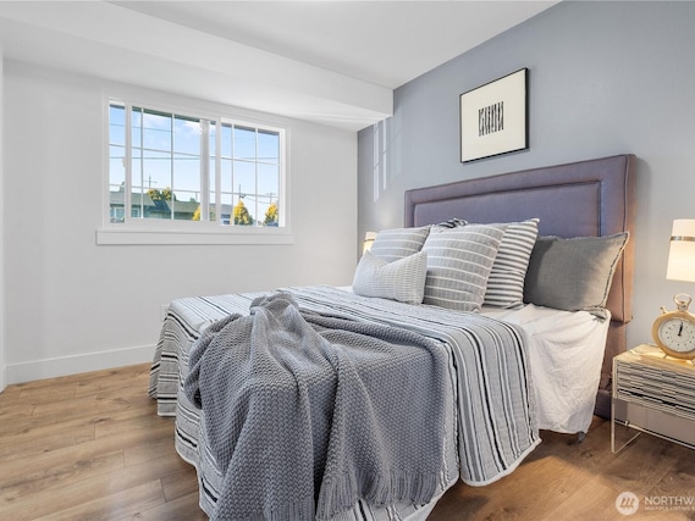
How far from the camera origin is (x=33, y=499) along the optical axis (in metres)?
1.38

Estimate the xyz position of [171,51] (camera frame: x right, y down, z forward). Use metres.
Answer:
(-1.18, -1.40, 2.49)

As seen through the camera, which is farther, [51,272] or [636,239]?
[51,272]

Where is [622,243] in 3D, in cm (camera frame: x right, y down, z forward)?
(138, -9, 194)

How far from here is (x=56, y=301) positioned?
8.65 ft

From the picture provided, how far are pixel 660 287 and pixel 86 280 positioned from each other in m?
3.66

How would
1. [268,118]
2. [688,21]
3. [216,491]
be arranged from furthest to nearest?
1. [268,118]
2. [688,21]
3. [216,491]

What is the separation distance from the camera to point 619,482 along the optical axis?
1543 millimetres

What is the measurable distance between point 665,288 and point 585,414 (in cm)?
79

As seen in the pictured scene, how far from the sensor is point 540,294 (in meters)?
2.06

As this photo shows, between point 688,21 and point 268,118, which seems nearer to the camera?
point 688,21

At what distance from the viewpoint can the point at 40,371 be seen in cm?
258

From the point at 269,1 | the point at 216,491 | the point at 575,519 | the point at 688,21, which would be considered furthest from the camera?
the point at 269,1

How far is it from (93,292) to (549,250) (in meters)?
3.12

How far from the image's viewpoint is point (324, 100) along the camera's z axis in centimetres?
320

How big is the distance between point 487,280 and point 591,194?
0.78m

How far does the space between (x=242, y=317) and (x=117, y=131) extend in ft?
7.92

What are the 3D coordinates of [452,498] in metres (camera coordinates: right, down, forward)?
(0.39, 0.89, 1.41)

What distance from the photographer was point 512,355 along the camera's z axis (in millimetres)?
1453

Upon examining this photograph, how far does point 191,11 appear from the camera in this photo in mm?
2403

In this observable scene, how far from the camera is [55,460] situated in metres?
1.62

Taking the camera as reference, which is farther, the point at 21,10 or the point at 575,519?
the point at 21,10

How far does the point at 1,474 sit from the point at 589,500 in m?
2.34
